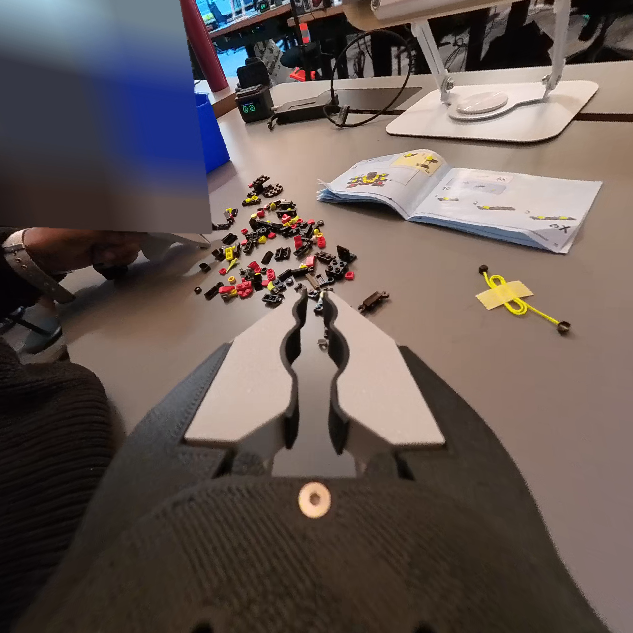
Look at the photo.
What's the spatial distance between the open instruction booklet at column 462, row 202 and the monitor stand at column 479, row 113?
~20.2 centimeters

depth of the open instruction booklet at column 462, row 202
~26.6 centimeters

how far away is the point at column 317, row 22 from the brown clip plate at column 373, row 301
~243.9 centimeters

